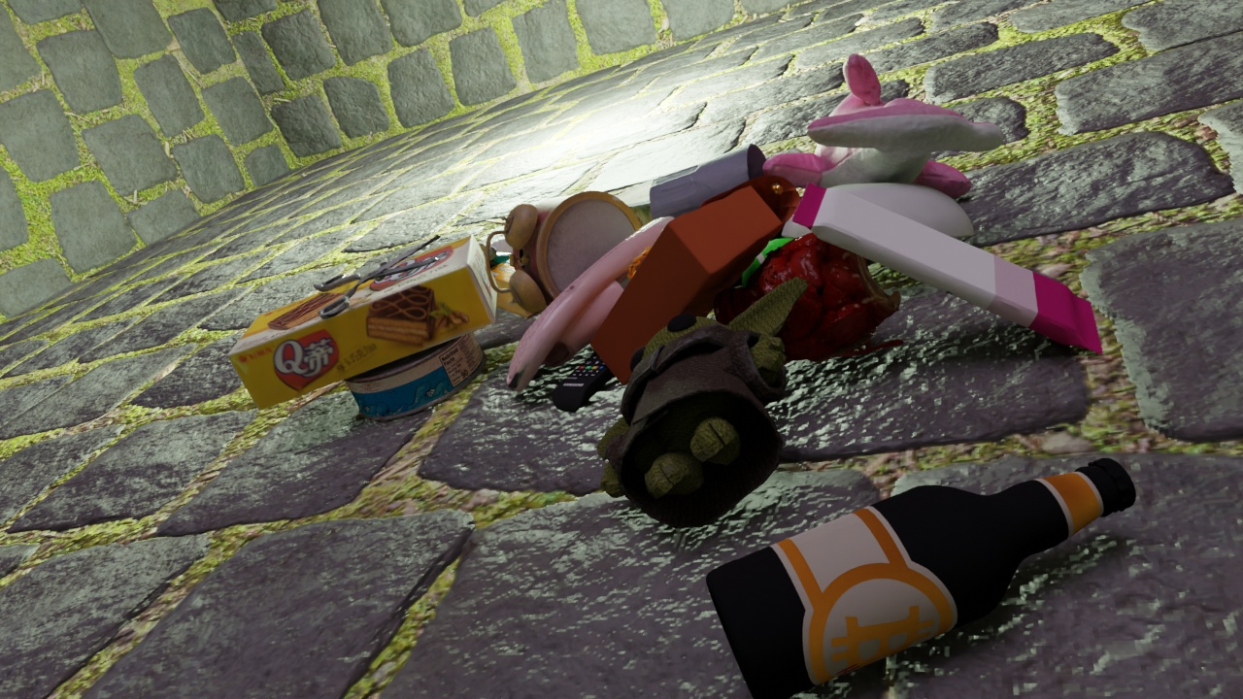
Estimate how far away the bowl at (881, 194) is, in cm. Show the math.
Edges: (786, 222), (972, 223)
Real span ≈ 15.0 cm
Apparent span = √((972 − 786)² + (223 − 222)²) = 186 px
Focal length ≈ 890 px
Depth = focal length × real span / apparent span = 890 × 15.0 / 186 = 71.8 cm
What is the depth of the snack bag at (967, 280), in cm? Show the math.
Edges: (800, 200), (1096, 327)
Real span ≈ 20.1 cm
Apparent span = √((1096 − 800)² + (327 − 200)²) = 322 px
Depth = focal length × real span / apparent span = 890 × 20.1 / 322 = 55.6 cm
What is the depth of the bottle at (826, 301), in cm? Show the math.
Edges: (714, 302), (900, 302)
Real span ≈ 12.7 cm
Apparent span = 900 − 714 = 186 px
Depth = focal length × real span / apparent span = 890 × 12.7 / 186 = 60.8 cm
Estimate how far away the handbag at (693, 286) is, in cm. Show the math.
Edges: (781, 178), (609, 370)
Real span ≈ 19.0 cm
Apparent span = √((781 − 609)² + (370 − 178)²) = 258 px
Depth = focal length × real span / apparent span = 890 × 19.0 / 258 = 65.5 cm
